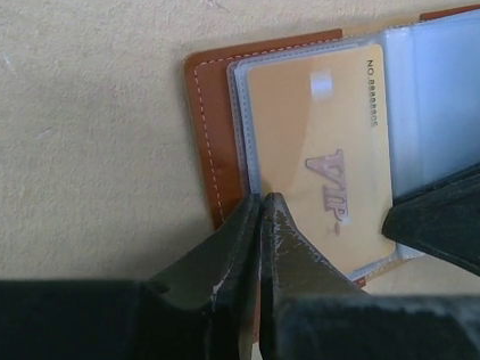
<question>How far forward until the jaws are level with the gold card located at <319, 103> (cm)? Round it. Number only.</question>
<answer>3</answer>
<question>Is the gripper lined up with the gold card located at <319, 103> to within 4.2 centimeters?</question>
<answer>Yes.</answer>
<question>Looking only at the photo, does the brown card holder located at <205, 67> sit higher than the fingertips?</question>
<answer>Yes.</answer>
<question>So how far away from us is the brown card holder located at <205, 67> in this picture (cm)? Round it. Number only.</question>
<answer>14</answer>
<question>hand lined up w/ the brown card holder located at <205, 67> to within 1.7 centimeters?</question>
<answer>No.</answer>
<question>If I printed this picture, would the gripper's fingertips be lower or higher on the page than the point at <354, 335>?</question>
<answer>Higher.</answer>
